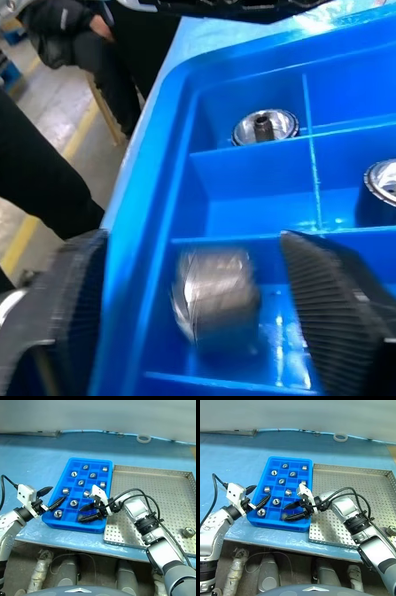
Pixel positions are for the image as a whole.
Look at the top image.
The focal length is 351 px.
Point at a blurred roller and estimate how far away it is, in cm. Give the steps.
Position in the image: (218, 299)
Edges: (212, 247), (219, 350)
Size in the image = sqrt((219 - 212)^2 + (350 - 247)^2) = 103 px
Actual size: about 3.4 cm
Depth = focal length * actual size / size in the image = 351 * 3.4 / 103 = 11.6 cm
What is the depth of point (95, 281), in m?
0.082
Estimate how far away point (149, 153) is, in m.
0.155
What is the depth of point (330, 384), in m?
0.072
